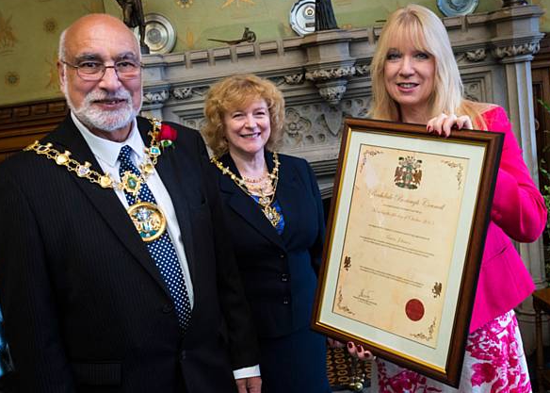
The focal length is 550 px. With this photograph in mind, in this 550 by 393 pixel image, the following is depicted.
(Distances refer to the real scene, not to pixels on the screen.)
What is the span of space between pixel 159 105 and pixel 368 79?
1.28 m

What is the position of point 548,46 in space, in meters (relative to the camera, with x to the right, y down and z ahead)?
(1.90, -1.04, 3.85)

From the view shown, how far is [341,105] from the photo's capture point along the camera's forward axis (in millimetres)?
3449

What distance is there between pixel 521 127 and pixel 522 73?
1.05 feet

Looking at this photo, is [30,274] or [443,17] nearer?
[30,274]

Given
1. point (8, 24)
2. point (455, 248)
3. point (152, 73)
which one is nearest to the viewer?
point (455, 248)

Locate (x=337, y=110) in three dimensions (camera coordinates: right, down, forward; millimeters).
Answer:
(390, -534, 3444)

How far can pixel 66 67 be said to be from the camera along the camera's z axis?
53.1 inches

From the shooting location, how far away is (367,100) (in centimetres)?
346

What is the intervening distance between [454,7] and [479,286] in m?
2.71

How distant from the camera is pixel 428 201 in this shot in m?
1.27

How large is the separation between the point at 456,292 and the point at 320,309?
383 mm

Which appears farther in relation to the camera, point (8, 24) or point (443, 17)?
point (8, 24)

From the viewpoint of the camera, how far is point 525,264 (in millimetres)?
3407

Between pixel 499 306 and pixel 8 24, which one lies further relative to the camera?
pixel 8 24

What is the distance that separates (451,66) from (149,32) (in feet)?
9.03

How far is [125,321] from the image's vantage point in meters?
1.30

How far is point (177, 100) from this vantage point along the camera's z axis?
3402mm

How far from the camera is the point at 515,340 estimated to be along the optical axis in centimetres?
145

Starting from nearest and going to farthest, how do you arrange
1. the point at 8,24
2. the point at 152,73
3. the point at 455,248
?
the point at 455,248 → the point at 152,73 → the point at 8,24

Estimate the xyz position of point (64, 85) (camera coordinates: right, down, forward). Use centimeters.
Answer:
(-52, -27, 137)

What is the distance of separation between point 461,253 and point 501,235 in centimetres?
30

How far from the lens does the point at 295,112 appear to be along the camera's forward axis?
3462 millimetres
